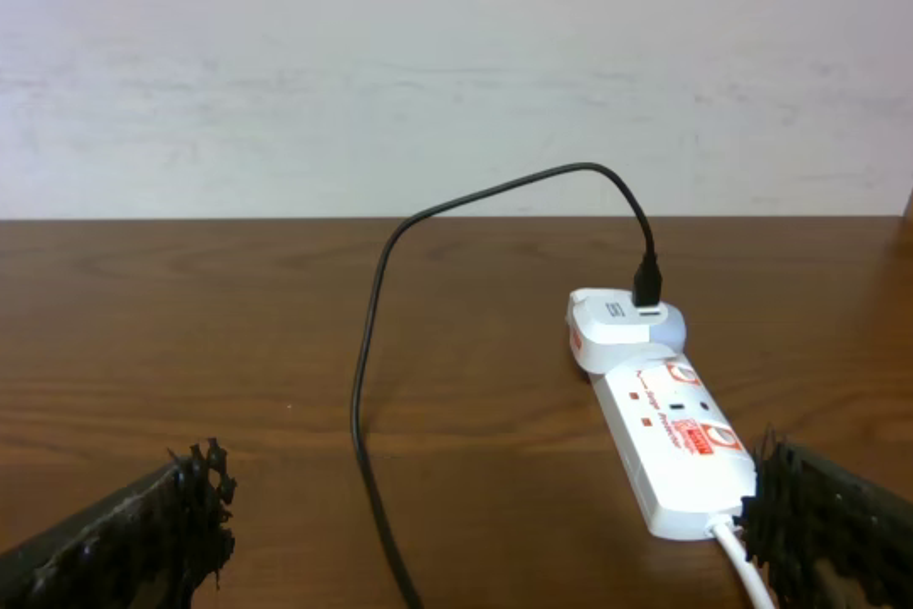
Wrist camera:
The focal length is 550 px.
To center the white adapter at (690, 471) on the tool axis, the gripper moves 0.110m to the right and 0.124m down.
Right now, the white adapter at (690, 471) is 0.222m from the gripper tips.
